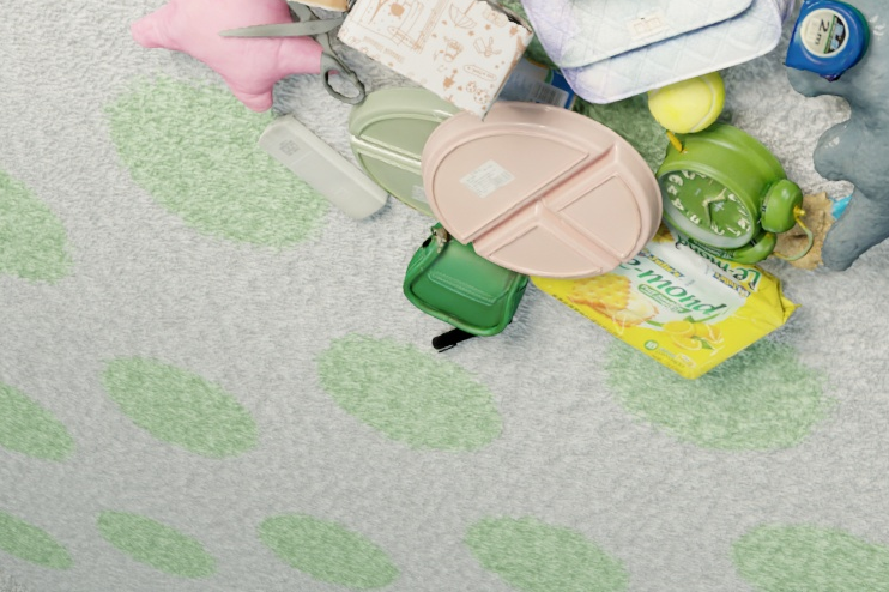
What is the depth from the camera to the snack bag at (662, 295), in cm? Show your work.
Edge pixels: (531, 278), (795, 309)
Physical span across the line of sight: about 27.1 cm
Span in the image = sqrt((795 - 531)^2 + (309 - 278)^2) = 266 px
Focal length: about 1100 px
Depth = focal length * physical span / span in the image = 1100 * 27.1 / 266 = 112.1 cm
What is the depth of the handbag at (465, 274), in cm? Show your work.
Edge pixels: (412, 257), (513, 316)
Physical span across the line of sight: about 12.8 cm
Span in the image = sqrt((513 - 412)^2 + (316 - 257)^2) = 117 px
Depth = focal length * physical span / span in the image = 1100 * 12.8 / 117 = 120.3 cm
